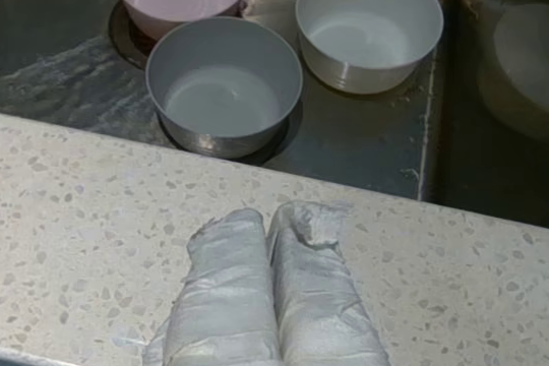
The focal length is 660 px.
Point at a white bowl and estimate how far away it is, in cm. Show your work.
Location: (368, 11)
Opposite edges: (298, 27), (442, 27)
Size in the image = 442 - 298 = 144 px
True size ≈ 11.9 cm
Distance = focal length · true size / size in the image = 660 · 11.9 / 144 = 54.5 cm
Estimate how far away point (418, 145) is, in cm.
53.2
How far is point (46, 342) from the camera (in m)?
0.227
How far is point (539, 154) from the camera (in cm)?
33.8
